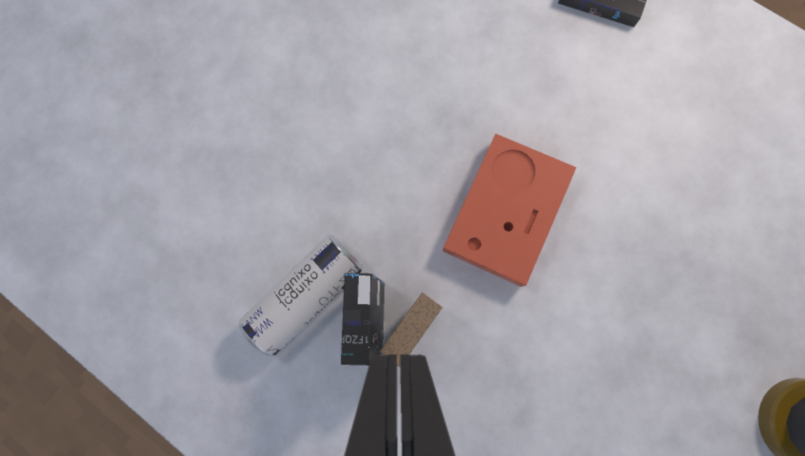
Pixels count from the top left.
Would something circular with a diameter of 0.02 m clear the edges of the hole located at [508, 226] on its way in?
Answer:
no
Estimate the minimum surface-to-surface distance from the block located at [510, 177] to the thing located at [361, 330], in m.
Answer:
0.07
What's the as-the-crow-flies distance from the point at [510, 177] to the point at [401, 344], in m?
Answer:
0.22
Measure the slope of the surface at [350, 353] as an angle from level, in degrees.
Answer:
0
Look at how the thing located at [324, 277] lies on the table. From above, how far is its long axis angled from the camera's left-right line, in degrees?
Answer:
44
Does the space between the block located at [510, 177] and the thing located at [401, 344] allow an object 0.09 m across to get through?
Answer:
no
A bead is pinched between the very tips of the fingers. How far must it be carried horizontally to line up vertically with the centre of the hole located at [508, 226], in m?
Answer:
0.14
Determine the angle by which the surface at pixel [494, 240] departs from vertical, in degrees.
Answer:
90
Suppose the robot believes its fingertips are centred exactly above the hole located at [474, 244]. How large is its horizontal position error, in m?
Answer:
0.10
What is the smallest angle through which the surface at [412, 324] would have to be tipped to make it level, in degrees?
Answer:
0
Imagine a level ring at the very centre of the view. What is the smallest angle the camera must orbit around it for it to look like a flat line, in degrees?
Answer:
80
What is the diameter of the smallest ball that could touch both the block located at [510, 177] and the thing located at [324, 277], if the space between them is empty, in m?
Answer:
0.09
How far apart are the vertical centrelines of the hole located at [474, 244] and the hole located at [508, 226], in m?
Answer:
0.04
